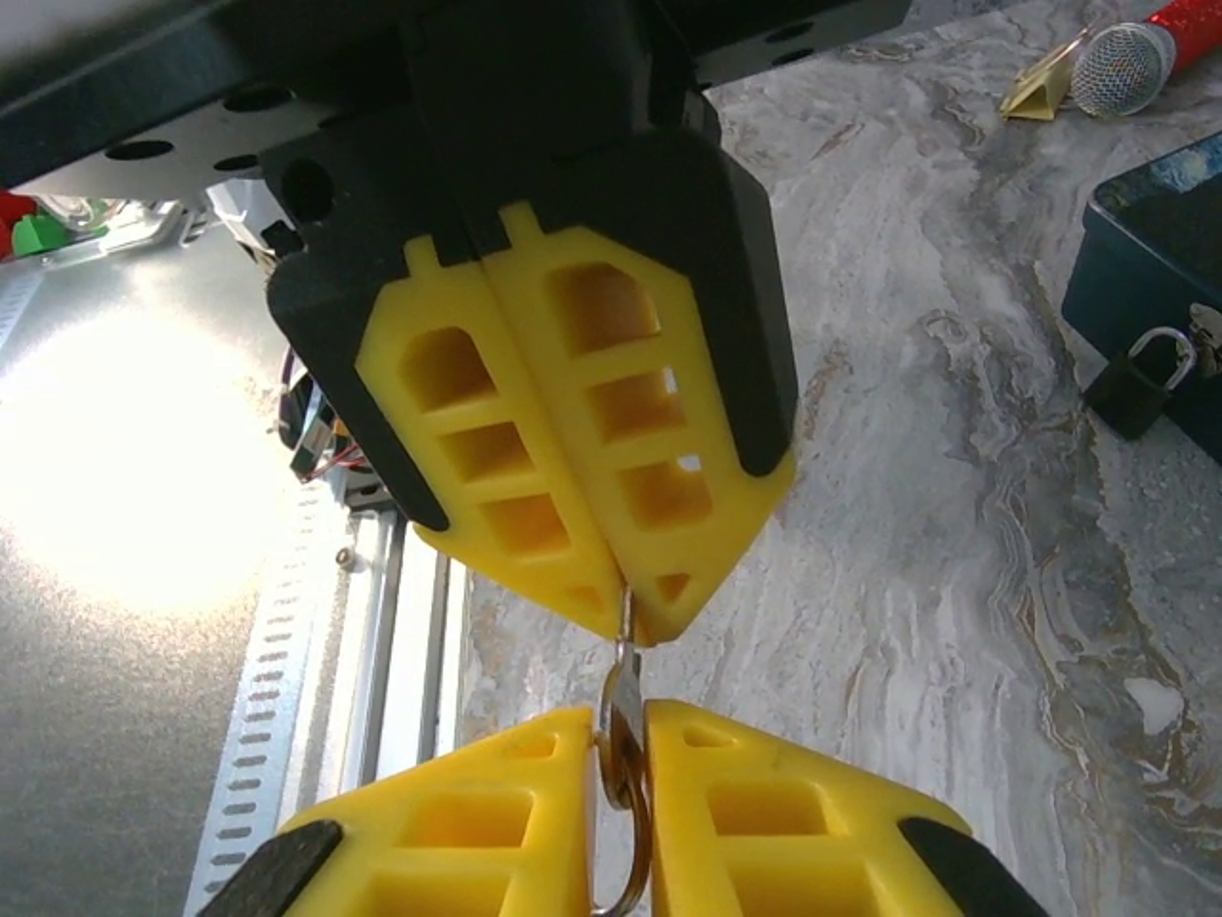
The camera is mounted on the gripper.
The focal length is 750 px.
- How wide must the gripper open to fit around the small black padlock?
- About 2.8 cm.
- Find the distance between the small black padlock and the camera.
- About 34.1 cm.
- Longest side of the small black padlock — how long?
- About 4.9 cm.
